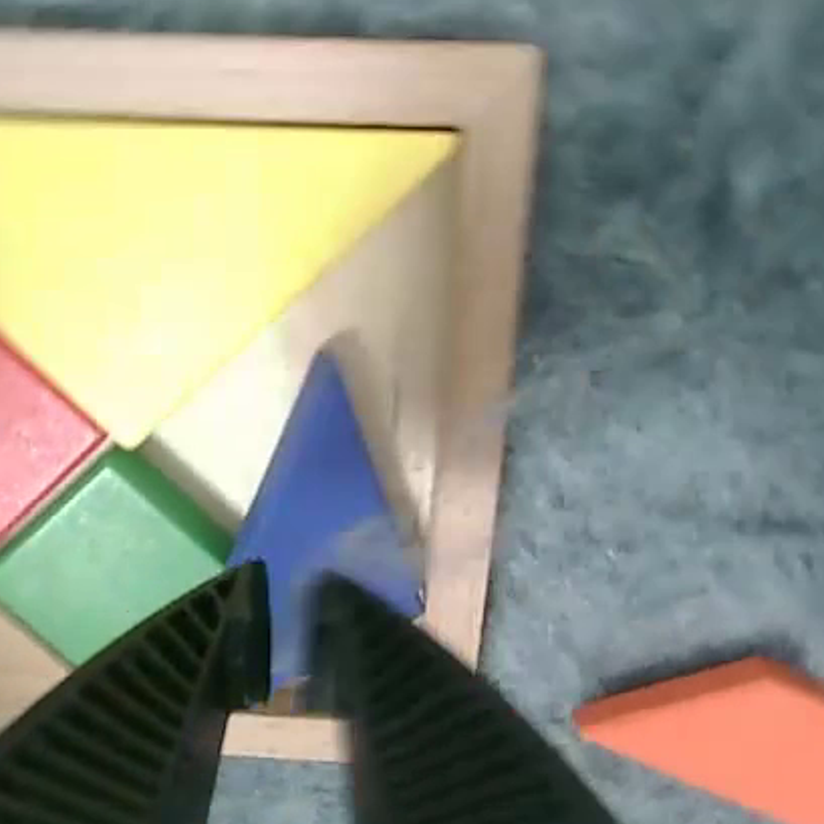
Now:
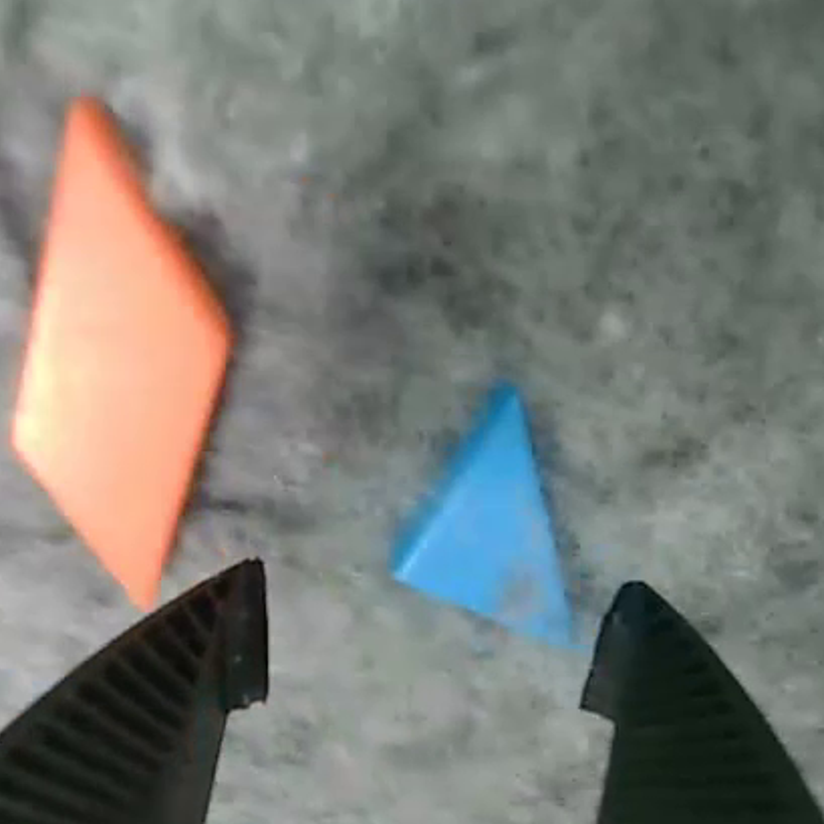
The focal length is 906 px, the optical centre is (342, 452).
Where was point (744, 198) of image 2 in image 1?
out of view
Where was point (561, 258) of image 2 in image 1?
out of view
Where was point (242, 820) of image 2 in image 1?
out of view
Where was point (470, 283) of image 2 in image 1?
out of view
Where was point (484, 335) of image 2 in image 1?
out of view
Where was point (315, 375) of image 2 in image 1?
out of view
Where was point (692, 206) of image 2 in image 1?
out of view
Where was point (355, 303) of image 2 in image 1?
out of view
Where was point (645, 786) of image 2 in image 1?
on the gripper
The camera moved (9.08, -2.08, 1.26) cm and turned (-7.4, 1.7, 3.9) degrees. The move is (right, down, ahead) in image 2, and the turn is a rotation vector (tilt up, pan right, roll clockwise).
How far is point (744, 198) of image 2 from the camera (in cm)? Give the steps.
In image 1: out of view, so can't triangulate
Depth ~ 11.8 cm
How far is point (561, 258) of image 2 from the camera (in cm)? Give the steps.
In image 1: out of view, so can't triangulate
Depth ~ 12.2 cm
